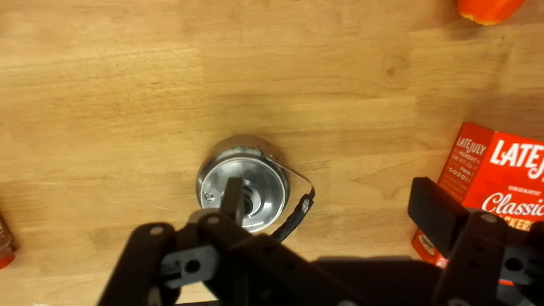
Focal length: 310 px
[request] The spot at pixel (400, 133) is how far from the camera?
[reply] 41.5 cm
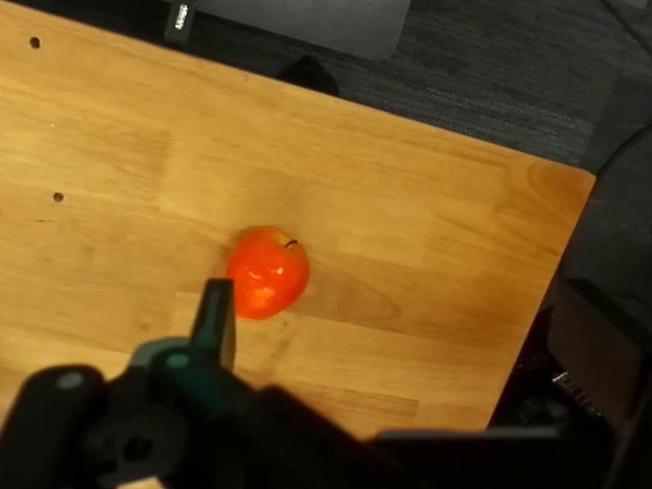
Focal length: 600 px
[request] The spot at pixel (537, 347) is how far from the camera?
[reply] 141.5 cm
